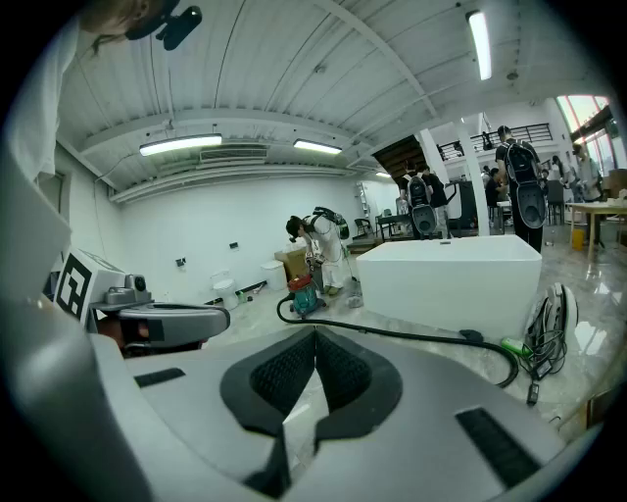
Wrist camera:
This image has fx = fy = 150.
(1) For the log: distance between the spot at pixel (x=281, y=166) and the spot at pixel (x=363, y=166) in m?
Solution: 2.75
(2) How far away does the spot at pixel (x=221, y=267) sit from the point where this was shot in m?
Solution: 2.62
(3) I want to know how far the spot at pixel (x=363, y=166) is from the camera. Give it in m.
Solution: 4.21
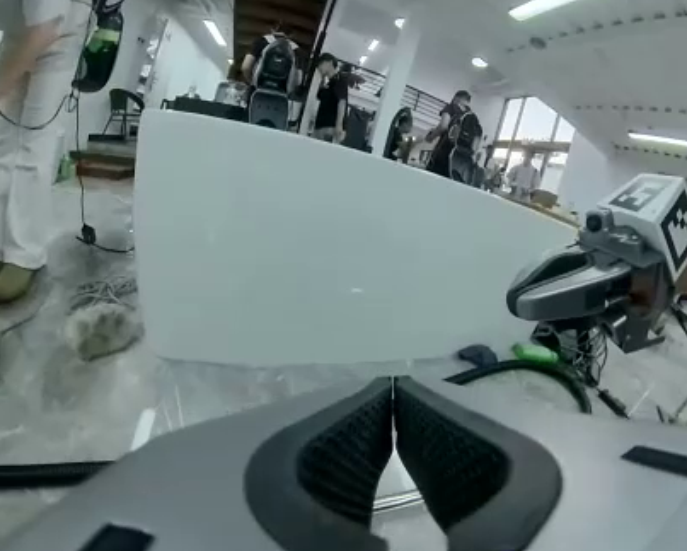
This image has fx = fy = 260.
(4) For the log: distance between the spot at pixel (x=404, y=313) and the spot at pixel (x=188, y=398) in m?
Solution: 0.57
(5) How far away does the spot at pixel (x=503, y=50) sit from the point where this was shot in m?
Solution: 2.25
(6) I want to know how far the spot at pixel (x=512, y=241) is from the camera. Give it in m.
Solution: 0.68
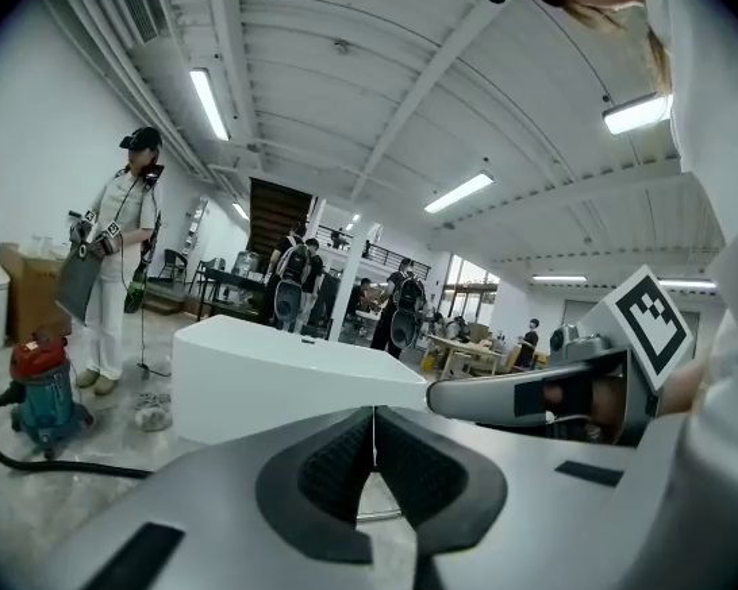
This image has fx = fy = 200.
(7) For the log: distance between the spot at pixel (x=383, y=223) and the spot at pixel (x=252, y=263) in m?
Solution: 2.68
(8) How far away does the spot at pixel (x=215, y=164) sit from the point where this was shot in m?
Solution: 2.87
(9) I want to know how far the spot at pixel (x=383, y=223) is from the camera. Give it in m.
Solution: 3.70
